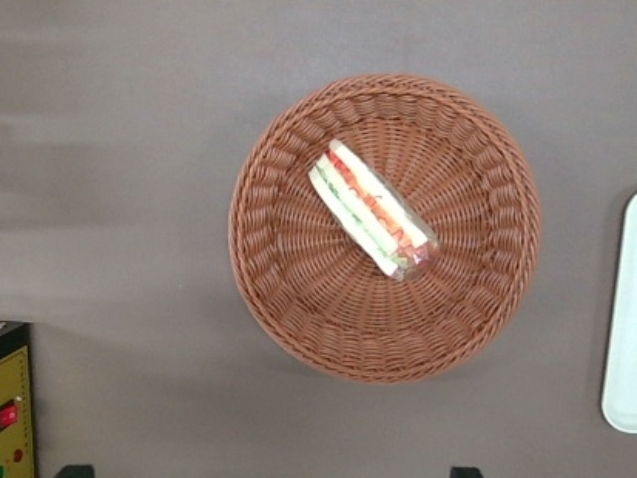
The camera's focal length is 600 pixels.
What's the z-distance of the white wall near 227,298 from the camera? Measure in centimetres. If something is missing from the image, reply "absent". absent
How far away does the reddish-brown wicker basket near 272,292 sit from the point where this was shot? Measure in centimetres. If something is missing from the image, reply "absent". 60.3 cm
Work out how far the point at 340,474 is from the sandwich near 372,212. Measure in centimetres. If something is missing from the image, reply "absent". 32.2 cm
For this image, is the point at 10,380 less than 30 cm away from the camera? Write 1 for yes and 0 for no. 0
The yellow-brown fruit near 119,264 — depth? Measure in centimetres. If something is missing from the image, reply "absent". absent
